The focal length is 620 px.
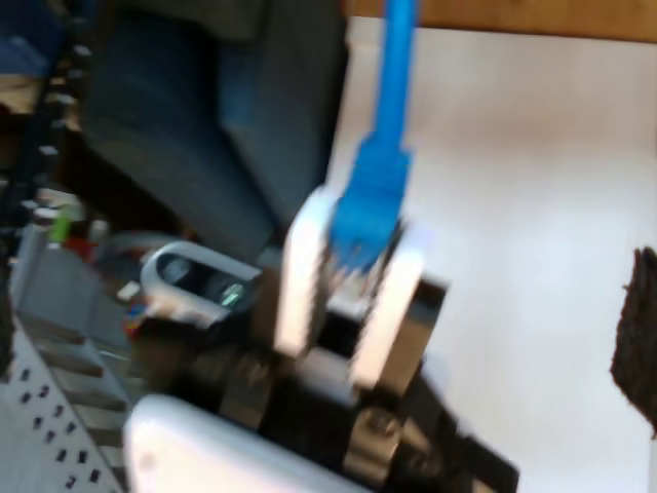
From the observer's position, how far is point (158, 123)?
103.1 cm

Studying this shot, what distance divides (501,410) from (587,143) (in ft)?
2.68

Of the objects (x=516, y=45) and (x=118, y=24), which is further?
(x=516, y=45)

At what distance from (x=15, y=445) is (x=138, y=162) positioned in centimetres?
296.8

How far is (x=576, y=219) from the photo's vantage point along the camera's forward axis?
1.80 metres

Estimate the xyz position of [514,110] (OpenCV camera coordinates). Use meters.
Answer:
(0.548, -0.410, 1.925)

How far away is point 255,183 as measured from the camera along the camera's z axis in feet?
4.43

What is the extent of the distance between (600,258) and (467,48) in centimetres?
77.9

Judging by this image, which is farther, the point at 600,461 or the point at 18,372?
the point at 18,372

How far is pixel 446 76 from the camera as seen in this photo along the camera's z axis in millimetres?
2001

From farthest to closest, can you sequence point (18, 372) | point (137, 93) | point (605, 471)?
point (18, 372), point (605, 471), point (137, 93)

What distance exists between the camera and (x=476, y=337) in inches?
69.43

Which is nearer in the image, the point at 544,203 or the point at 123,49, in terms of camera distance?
the point at 123,49

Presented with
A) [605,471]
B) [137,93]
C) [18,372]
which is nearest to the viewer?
[137,93]

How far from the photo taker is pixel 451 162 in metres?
1.92

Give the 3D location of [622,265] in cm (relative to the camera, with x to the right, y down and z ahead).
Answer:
(79.4, 5.9, 174.5)

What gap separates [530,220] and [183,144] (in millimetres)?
1119

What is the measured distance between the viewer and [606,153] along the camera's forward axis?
6.019ft

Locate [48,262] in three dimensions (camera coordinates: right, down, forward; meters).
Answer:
(-1.554, 0.098, 3.411)

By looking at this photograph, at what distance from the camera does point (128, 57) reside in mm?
1030

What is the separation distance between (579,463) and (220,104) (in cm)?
128.8

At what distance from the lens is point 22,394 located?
3.48 m

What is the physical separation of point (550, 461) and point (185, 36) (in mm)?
1373
